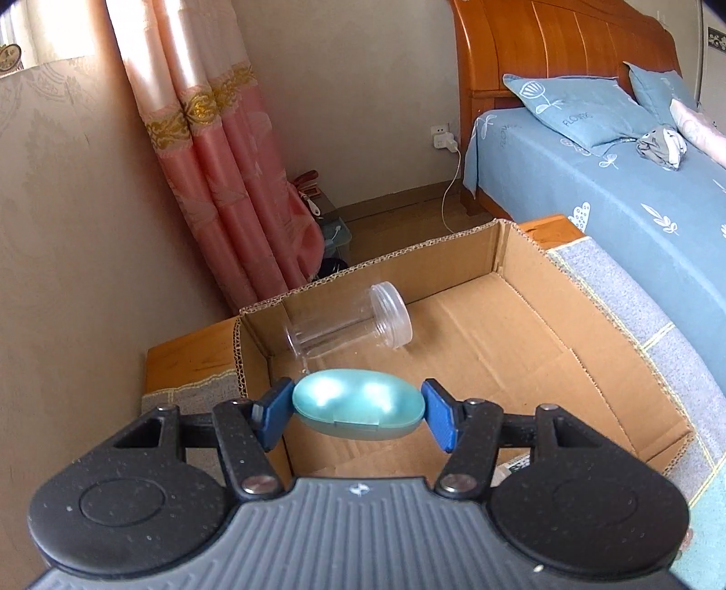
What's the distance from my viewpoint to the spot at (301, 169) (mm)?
Somewhere near 1195 millimeters.
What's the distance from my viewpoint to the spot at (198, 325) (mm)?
Somewhere near 550 millimeters.
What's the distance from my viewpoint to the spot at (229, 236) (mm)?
Somewhere near 573 millimeters.
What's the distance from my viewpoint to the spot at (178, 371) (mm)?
Somewhere near 315 millimeters.
